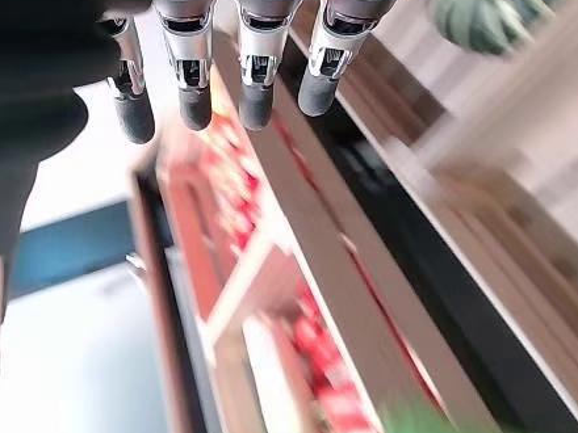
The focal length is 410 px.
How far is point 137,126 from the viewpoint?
0.180m

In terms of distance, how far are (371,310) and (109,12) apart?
17.64 inches

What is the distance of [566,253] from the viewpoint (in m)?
0.566

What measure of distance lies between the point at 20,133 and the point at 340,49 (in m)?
0.116

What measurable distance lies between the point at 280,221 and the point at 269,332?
0.837 ft

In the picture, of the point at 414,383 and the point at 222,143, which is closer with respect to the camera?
the point at 414,383

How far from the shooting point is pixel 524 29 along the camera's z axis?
516 millimetres

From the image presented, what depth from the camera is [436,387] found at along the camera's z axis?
43.9 centimetres

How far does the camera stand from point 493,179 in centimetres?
59.0

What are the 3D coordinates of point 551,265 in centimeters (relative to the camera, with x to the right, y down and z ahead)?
(32.3, 6.3, 57.2)

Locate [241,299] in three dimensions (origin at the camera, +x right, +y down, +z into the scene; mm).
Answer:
(-76, 131, 645)

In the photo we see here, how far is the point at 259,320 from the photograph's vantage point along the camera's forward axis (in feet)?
2.336

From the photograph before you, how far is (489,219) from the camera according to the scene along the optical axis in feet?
1.960

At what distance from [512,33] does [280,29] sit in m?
0.478

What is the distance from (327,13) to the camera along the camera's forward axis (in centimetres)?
13.4

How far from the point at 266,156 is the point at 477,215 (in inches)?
11.49

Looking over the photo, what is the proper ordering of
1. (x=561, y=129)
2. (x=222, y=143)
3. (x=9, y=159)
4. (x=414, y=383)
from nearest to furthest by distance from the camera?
1. (x=9, y=159)
2. (x=414, y=383)
3. (x=561, y=129)
4. (x=222, y=143)

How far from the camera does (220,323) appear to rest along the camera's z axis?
2.346 ft

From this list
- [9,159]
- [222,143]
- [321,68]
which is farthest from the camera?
[222,143]

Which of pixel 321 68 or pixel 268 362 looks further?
pixel 268 362

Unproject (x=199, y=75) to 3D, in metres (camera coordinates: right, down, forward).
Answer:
(-0.034, -0.054, 0.157)

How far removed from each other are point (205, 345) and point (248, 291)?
206 mm

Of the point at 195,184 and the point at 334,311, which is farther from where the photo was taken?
the point at 195,184
